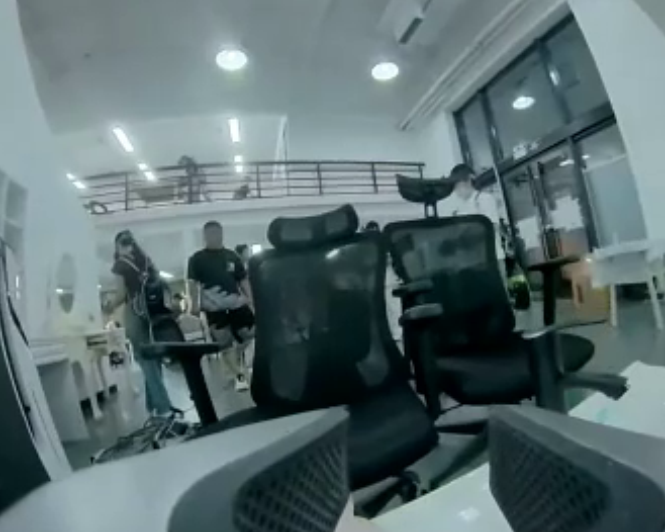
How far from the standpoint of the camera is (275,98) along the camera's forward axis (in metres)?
6.268

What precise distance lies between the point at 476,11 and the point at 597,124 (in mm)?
3000

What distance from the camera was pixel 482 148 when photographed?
18.401 feet

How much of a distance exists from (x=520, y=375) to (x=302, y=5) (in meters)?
5.758

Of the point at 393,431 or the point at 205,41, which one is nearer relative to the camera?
the point at 393,431

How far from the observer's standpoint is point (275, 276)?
117.1 cm

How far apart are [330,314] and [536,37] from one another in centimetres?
573.6

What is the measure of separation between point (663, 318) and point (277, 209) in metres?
5.836

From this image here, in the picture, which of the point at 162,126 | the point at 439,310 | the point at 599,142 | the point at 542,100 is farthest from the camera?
the point at 162,126

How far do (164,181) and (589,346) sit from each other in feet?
21.984

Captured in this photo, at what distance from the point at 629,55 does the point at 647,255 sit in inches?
115.24

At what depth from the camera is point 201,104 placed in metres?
6.055

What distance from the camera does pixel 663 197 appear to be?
2.207 m

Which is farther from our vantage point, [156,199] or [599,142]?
[156,199]

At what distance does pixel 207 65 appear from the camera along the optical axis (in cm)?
517.8

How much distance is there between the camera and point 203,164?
232.23 inches

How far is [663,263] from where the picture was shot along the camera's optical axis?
200.0 cm

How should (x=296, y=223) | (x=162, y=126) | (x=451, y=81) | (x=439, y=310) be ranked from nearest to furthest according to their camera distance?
(x=439, y=310) → (x=296, y=223) → (x=451, y=81) → (x=162, y=126)

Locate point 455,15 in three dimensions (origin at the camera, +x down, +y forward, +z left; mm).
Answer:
(-4495, 4240, -1877)

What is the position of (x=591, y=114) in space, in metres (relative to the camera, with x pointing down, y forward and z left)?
(-2.299, 3.133, -3.577)

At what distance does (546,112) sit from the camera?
3.961m

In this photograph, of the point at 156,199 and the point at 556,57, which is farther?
the point at 156,199

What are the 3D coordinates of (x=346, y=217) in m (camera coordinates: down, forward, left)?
(-0.192, 1.217, -0.052)
